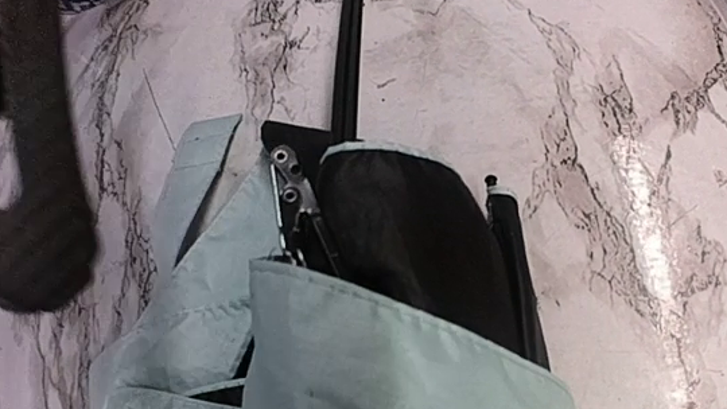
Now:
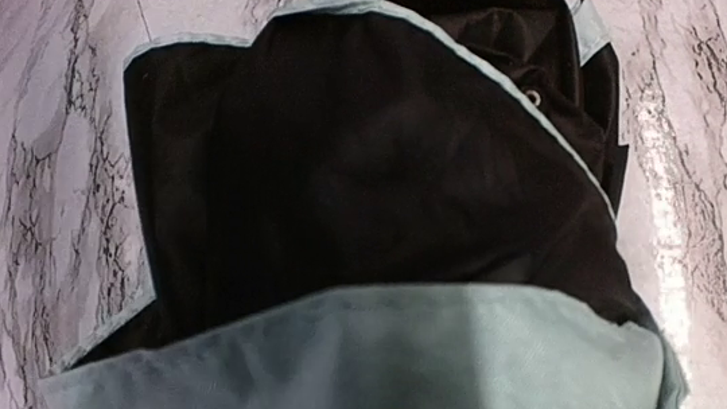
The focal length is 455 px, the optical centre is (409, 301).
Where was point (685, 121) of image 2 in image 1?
[595, 163]
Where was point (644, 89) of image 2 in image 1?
[559, 143]
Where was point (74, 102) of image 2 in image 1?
[106, 189]
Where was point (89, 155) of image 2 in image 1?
[124, 233]
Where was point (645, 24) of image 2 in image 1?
[559, 90]
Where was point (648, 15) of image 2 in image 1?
[561, 81]
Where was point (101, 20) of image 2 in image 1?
[123, 118]
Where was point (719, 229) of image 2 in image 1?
[630, 244]
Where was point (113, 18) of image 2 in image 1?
[134, 116]
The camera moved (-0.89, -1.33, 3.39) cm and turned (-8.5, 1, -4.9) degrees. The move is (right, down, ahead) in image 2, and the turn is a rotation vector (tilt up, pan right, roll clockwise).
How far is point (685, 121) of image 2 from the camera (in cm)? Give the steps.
In image 1: (595, 163)
Lens distortion: too large to triangulate
Depth by eye ≈ 10.0 cm
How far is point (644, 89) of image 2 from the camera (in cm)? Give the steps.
In image 1: (559, 143)
Lens distortion: too large to triangulate
Depth by eye ≈ 10.3 cm
